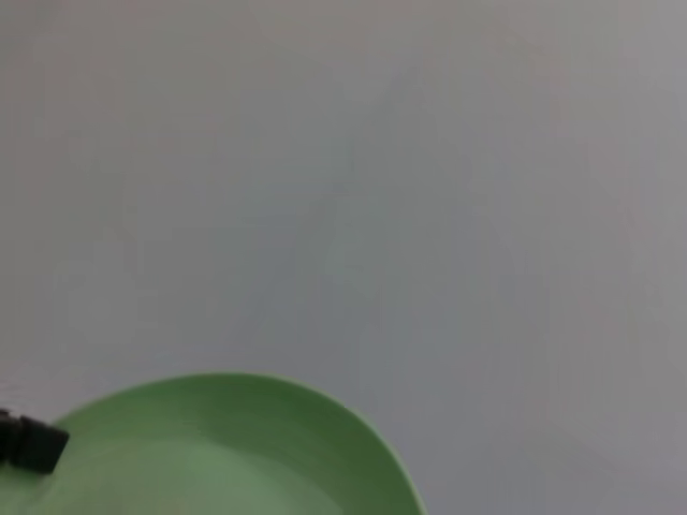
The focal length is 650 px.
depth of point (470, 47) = 604 millimetres.
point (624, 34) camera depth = 592 millimetres.
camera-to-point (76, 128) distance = 596 millimetres.
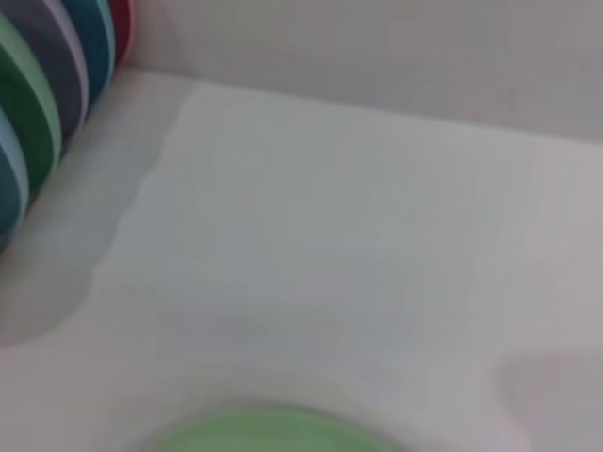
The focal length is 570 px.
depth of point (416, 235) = 366 millimetres.
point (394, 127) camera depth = 430 millimetres.
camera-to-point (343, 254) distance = 354 millimetres.
